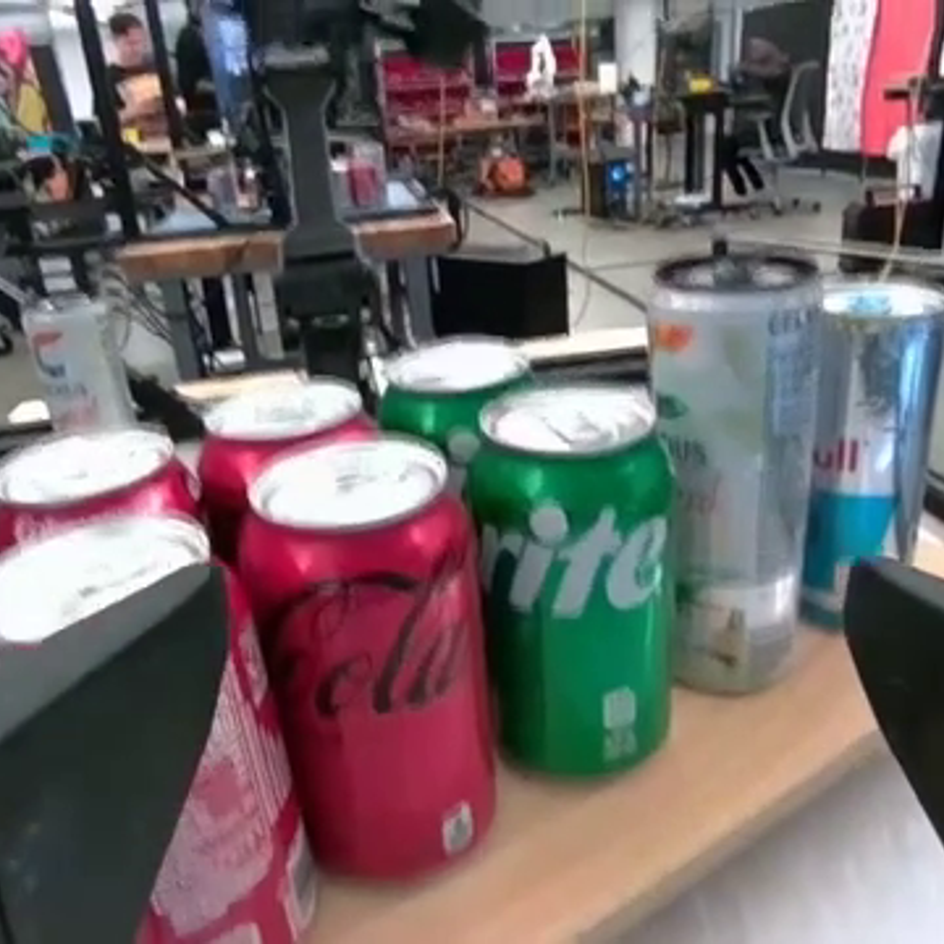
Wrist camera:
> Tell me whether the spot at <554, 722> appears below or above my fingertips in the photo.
below
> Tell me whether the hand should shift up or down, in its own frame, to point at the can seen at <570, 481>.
down
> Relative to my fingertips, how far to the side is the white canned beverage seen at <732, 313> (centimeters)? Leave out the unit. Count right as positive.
7.5
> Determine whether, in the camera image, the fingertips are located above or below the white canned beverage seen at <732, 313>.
below
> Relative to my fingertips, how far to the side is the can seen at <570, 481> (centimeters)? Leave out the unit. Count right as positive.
2.1
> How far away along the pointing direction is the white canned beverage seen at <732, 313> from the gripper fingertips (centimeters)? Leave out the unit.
17.3
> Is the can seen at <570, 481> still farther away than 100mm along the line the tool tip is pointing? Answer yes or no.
yes
